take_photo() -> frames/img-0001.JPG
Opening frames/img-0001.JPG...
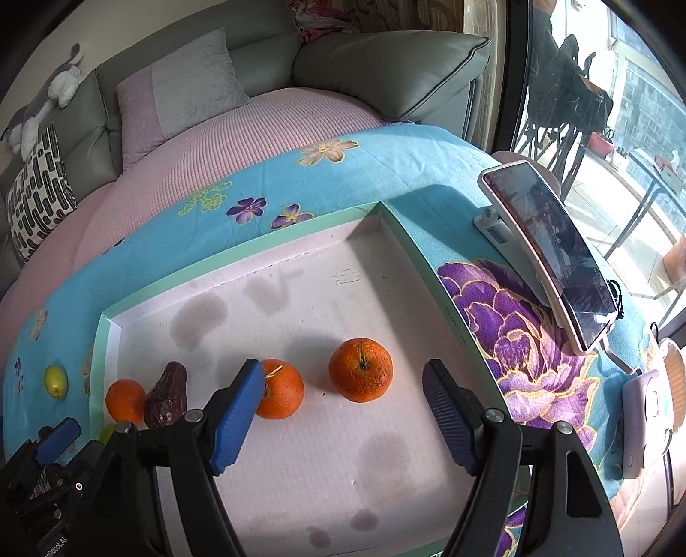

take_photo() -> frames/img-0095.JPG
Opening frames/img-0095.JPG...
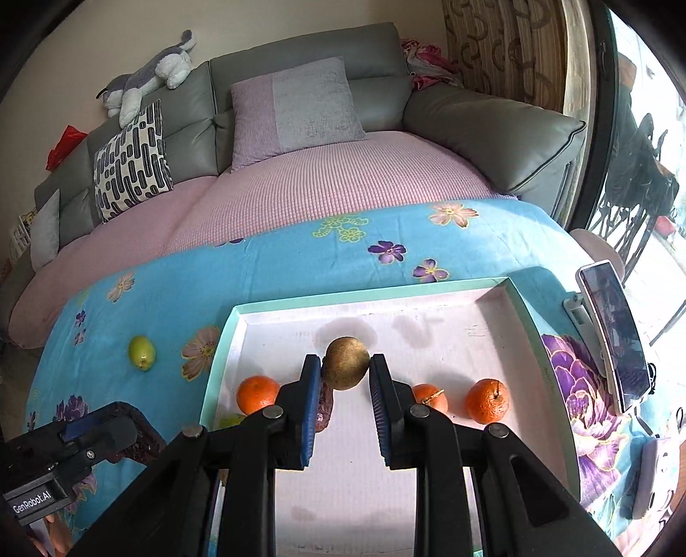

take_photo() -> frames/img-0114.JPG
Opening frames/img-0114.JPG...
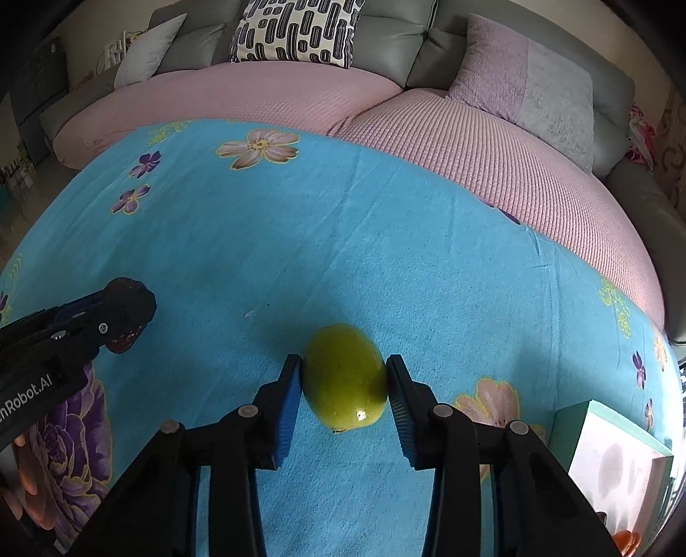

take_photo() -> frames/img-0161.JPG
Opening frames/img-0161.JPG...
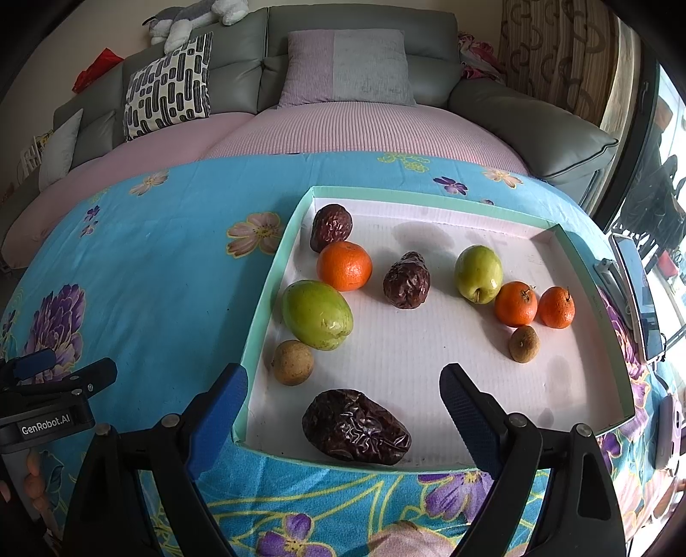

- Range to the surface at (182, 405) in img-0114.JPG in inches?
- It's 4.3 in away.
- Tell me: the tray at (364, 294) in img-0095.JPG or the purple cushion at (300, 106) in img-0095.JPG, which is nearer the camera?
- The closer one is the tray.
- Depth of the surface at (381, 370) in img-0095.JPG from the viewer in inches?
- Depth: 4.1 in.
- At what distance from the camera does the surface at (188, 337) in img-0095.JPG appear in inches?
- Depth: 11.0 in.
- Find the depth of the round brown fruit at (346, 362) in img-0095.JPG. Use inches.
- About 4.6 in from the camera.
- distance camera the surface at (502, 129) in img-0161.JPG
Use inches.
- About 19.4 in from the camera.
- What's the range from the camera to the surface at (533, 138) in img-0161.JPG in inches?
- The surface at (533, 138) in img-0161.JPG sits about 15.9 in away.
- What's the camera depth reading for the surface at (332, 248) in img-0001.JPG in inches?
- The surface at (332, 248) in img-0001.JPG sits about 8.4 in away.
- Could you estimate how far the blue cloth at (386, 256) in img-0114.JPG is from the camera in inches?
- Estimated at 6.6 in.
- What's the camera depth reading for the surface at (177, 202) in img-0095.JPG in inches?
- I'd estimate 25.9 in.
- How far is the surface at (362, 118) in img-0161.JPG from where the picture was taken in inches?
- It's roughly 18.9 in from the lens.
